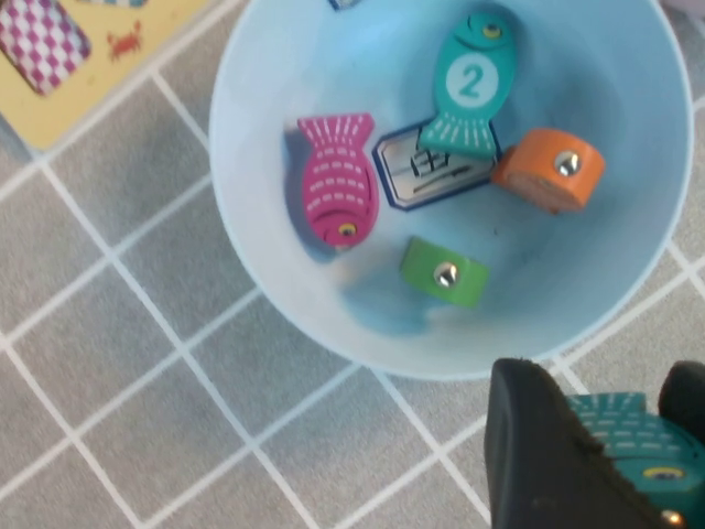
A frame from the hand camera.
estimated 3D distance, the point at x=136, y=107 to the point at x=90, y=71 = 0.7 inches
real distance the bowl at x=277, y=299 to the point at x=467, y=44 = 3.7 inches
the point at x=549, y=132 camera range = 7.1 inches
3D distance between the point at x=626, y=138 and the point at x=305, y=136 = 3.6 inches
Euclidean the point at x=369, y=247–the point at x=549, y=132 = 2.6 inches
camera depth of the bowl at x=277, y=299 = 6.7 inches
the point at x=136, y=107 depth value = 8.9 inches
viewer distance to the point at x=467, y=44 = 7.8 inches
